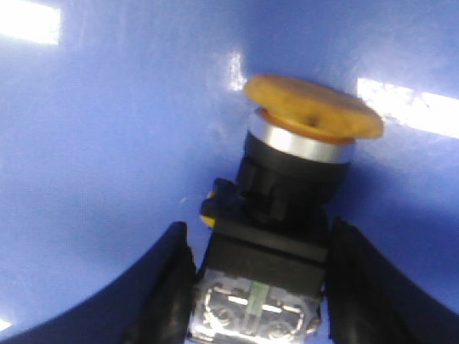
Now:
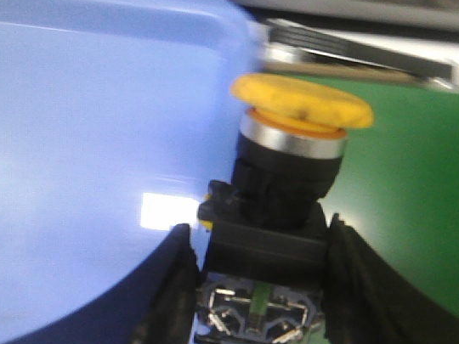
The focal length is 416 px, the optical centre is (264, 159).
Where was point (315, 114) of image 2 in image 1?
moved
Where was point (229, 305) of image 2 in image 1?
moved
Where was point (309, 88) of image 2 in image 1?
moved
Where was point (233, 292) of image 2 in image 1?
moved
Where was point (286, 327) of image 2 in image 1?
moved
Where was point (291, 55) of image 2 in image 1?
out of view
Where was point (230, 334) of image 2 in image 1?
moved
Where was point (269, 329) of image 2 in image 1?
moved
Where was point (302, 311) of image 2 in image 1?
moved
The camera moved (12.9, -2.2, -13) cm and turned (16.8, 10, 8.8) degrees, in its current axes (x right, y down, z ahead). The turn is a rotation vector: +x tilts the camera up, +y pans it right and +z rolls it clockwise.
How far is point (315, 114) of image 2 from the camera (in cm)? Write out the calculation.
Match in image 1: it moved, so can't triangulate
Depth ~ 10.0 cm
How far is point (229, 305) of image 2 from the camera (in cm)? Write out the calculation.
Match in image 1: it moved, so can't triangulate
Depth ~ 11.0 cm
